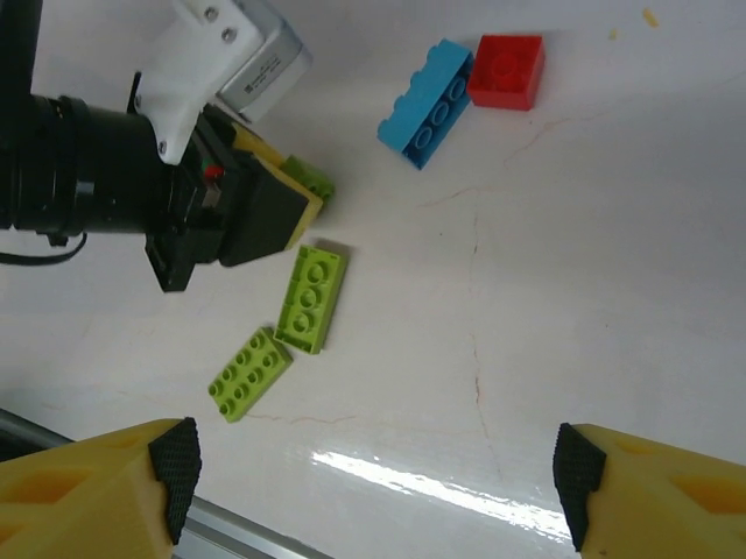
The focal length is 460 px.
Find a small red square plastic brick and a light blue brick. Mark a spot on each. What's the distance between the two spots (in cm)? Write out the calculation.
Small red square plastic brick: pixel (506, 76), depth ≈ 23.5 cm
Light blue brick: pixel (436, 99), depth ≈ 24.1 cm
Difference in the image plane ≈ 3.7 cm
Depth difference = 24.1 − 23.5 = 0.6 cm
Distance = √(difference in the image plane² + depth difference²) = √(3.7² + 0.6²) = 3.7 cm
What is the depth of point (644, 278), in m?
0.22
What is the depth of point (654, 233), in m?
0.22
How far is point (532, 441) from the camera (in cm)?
23.2
